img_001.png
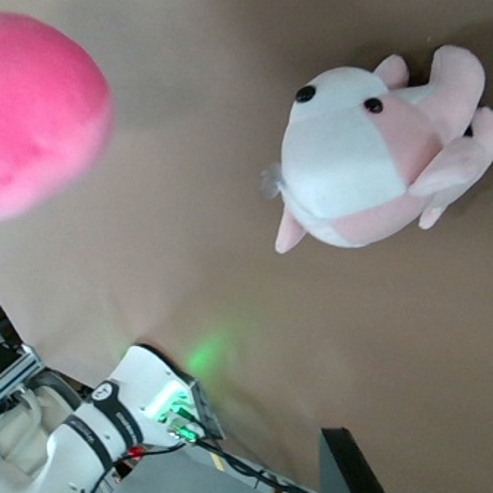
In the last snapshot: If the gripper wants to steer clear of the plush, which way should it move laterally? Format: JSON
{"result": "left"}

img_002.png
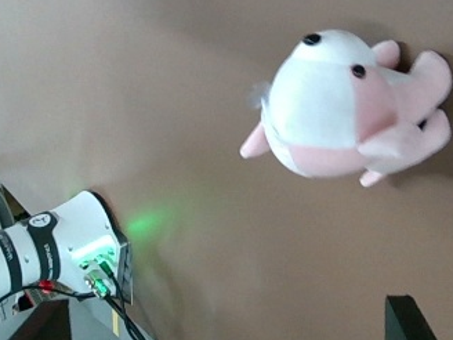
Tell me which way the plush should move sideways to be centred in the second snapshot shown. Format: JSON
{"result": "left"}

